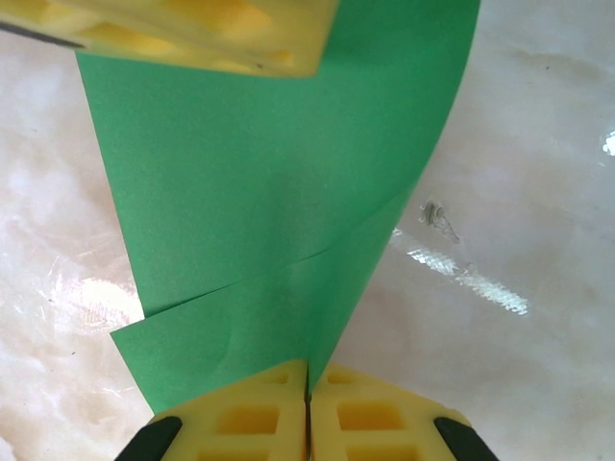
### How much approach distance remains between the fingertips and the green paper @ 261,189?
Still 23 millimeters.

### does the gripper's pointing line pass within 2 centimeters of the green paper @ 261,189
no

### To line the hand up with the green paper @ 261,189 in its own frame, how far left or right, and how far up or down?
It's 12 millimeters left and 41 millimeters up in the gripper's frame.

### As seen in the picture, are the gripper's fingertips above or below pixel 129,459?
The gripper's fingertips appear above pixel 129,459 in the picture.

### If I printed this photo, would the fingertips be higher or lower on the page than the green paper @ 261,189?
In the photo, the fingertips appear lower than the green paper @ 261,189.

